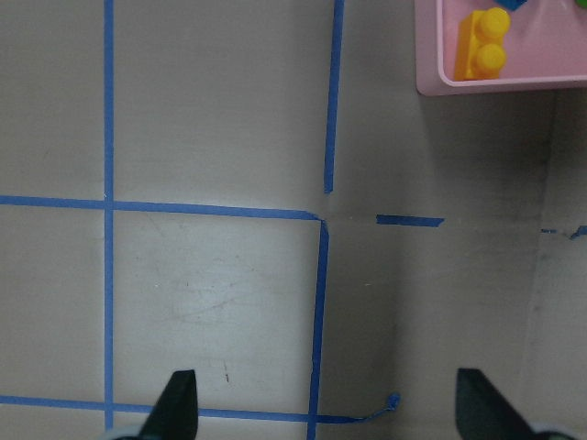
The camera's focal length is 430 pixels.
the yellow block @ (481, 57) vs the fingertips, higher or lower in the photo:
Higher.
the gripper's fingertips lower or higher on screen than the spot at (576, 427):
Higher.
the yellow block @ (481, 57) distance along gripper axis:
0.25 meters.
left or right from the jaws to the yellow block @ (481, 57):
Right.
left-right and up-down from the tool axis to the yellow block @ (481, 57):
0.16 meters right, 0.18 meters up.
